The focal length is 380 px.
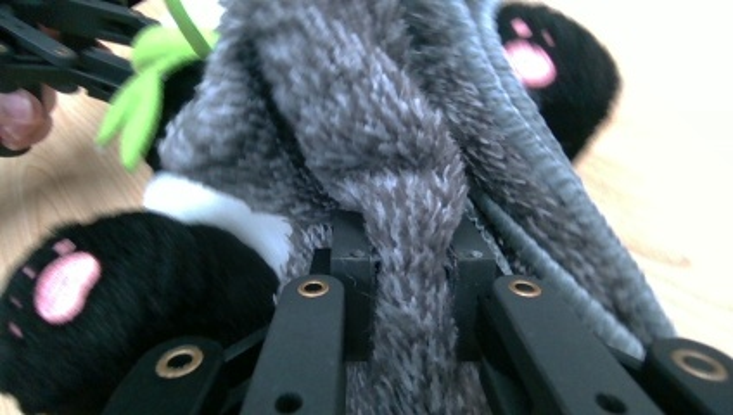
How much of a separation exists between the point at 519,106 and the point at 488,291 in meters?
0.04

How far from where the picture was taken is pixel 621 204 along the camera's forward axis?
0.601 ft

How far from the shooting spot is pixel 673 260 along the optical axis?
0.539 feet

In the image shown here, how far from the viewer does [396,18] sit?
81 millimetres

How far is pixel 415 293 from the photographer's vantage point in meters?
0.07

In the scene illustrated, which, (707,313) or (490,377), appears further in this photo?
(707,313)

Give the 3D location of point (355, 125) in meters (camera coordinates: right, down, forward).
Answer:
(-0.002, -0.017, 0.079)

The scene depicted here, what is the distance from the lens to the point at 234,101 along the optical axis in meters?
0.08

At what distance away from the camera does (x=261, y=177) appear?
0.303ft

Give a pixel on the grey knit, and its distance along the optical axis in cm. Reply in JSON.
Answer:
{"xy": [407, 173], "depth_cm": 8.1}

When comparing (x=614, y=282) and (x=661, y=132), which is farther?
(x=661, y=132)

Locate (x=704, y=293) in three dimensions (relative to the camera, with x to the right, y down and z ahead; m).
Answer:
(0.141, 0.036, 0.155)

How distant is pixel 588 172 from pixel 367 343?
0.568 ft

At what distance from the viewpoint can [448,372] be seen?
0.252 feet

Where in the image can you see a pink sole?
(63, 286)

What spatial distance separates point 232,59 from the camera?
81mm

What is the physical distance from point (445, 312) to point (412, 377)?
0.048 feet

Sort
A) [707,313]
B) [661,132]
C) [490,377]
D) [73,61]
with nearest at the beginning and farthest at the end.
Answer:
[490,377]
[707,313]
[73,61]
[661,132]

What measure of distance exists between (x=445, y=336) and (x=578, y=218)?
43mm
